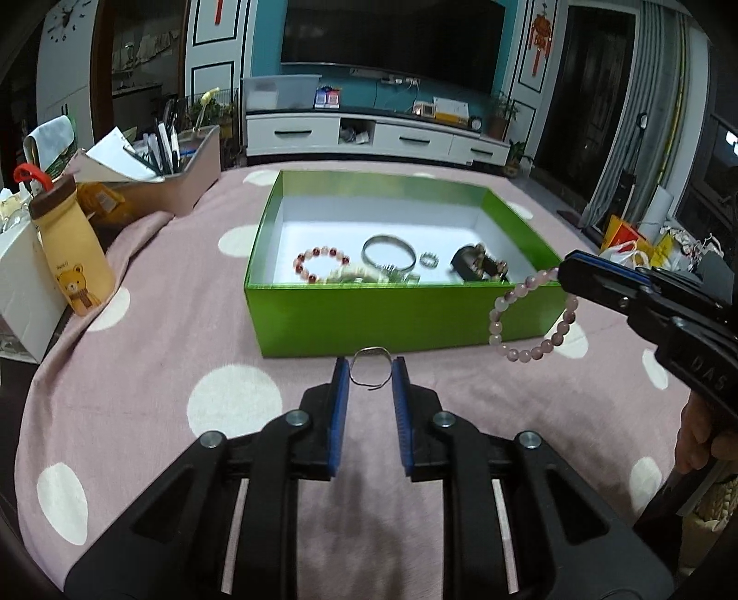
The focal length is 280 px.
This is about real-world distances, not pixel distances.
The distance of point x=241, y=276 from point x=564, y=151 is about 3.1 m.
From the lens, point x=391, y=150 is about 1.8 m away.
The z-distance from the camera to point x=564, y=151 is 2.1 m.
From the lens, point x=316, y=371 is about 0.2 m away.
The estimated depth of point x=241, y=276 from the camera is 0.3 m.
